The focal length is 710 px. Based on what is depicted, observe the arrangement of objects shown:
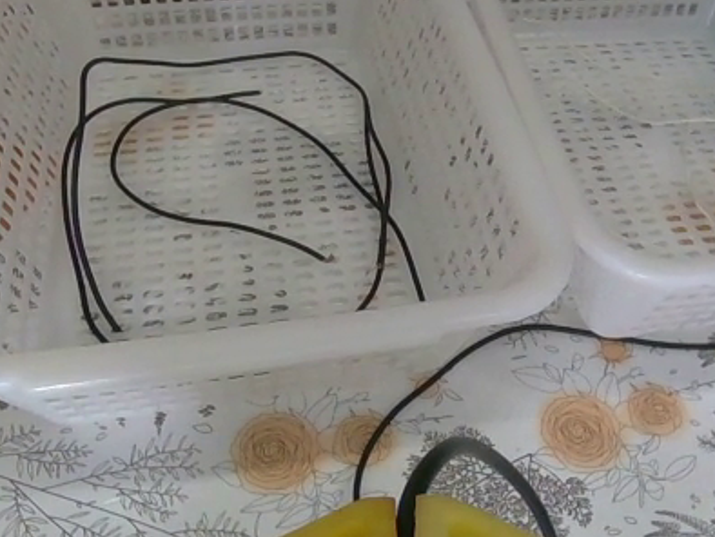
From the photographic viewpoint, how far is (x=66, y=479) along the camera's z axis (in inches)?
12.56

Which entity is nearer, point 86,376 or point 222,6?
point 86,376

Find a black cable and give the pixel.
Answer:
(645, 341)

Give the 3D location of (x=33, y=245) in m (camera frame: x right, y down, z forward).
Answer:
(-0.166, -0.012, 0.371)

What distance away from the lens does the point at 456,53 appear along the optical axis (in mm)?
363

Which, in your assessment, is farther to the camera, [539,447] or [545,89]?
[545,89]

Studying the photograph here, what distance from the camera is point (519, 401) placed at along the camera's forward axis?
13.69 inches

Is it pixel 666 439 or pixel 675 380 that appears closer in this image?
pixel 666 439

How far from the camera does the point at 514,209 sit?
0.299 metres

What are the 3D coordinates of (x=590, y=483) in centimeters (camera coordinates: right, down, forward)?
(10.9, 10.0, 32.1)

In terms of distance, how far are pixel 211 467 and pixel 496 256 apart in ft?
0.525

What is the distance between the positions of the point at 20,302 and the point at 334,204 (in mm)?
175

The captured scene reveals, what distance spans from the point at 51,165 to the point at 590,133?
1.109 ft

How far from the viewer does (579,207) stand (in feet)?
0.942

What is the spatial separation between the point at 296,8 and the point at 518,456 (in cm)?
34.0

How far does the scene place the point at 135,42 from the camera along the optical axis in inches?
19.50

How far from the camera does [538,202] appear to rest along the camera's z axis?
0.951ft

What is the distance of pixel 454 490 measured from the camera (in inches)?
12.51
